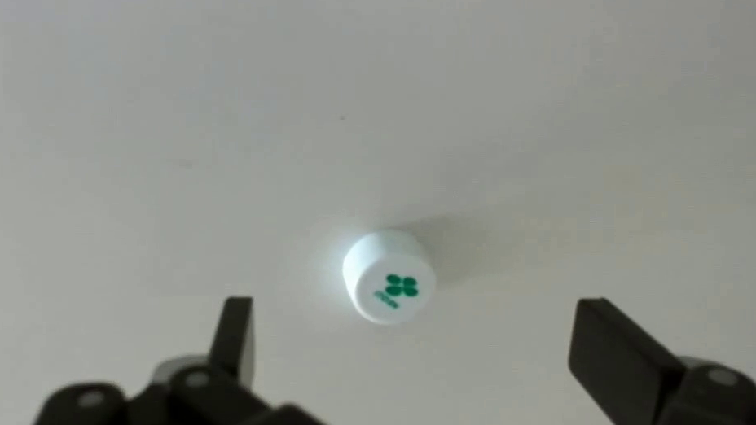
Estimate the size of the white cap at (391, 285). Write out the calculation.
Real size ~ 3.3 cm
Endpoints: (371, 233), (405, 320)
Size in the image = sqrt((405 - 371)**2 + (320 - 233)**2) = 93 px
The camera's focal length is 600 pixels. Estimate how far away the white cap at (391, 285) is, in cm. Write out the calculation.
Depth = focal length * real size / size in the image = 600 * 3.3 / 93 = 21.3 cm
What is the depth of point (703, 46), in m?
0.187
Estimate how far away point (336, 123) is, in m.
0.187
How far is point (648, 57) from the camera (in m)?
0.187
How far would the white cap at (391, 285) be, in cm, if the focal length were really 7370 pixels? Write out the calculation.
Depth = focal length * real size / size in the image = 7370 * 3.3 / 93 = 261.5 cm
